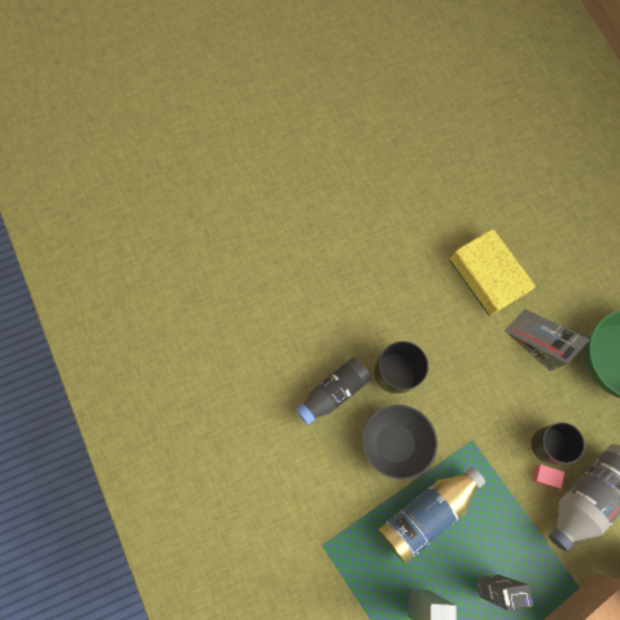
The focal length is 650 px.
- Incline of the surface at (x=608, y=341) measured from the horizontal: 0°
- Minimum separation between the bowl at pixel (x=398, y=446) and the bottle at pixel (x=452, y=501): 21 millimeters
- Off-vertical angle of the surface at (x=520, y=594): 90°
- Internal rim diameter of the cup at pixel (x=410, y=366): 68 millimeters
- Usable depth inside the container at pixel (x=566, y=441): 48 millimeters
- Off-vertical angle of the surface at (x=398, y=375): 90°
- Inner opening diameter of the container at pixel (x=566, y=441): 56 millimeters
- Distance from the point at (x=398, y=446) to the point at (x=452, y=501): 113 millimeters
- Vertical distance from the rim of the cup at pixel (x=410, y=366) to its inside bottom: 64 millimeters
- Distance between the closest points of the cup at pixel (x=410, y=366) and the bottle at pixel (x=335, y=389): 8 millimeters
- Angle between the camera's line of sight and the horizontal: 73°
